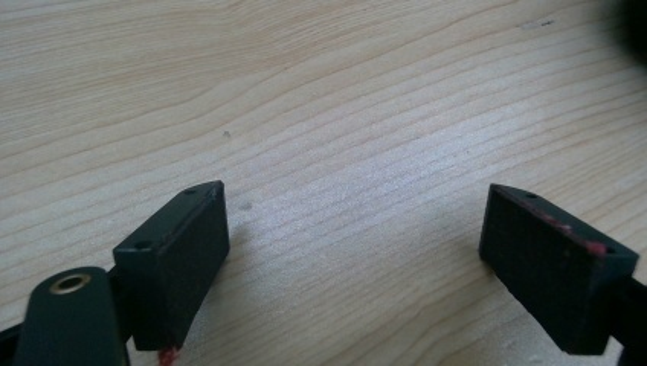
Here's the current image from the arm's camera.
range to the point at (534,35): 15.0 cm.
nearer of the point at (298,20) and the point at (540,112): The point at (540,112).
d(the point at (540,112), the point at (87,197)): 17.0 cm.
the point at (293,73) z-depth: 13.8 cm.
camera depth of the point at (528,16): 15.7 cm.
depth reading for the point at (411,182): 11.4 cm.
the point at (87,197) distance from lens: 11.1 cm.
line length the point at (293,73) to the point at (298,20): 3.4 cm.
